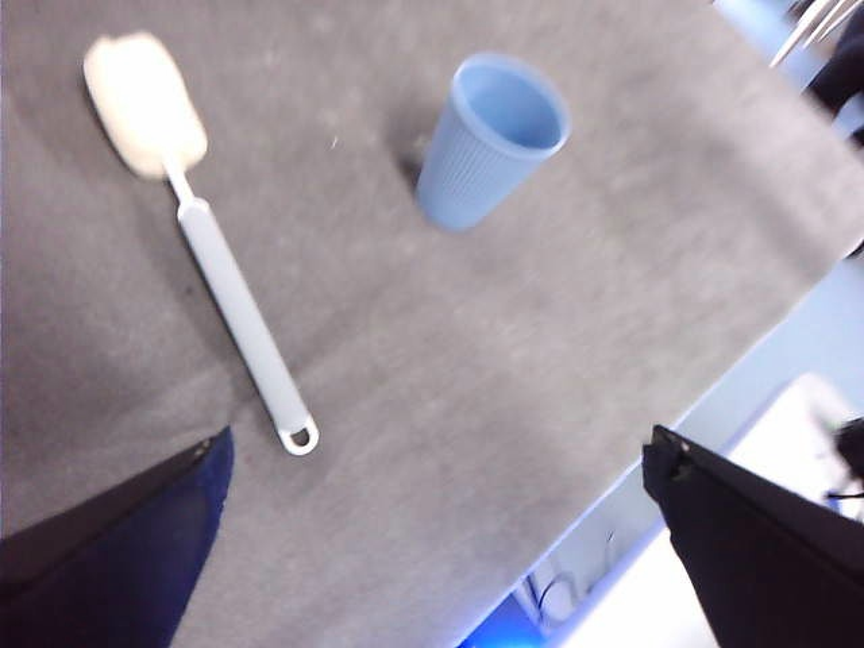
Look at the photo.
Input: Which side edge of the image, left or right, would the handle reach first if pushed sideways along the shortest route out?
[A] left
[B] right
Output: [A]
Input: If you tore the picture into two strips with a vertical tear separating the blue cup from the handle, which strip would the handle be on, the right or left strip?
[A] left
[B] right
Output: [A]
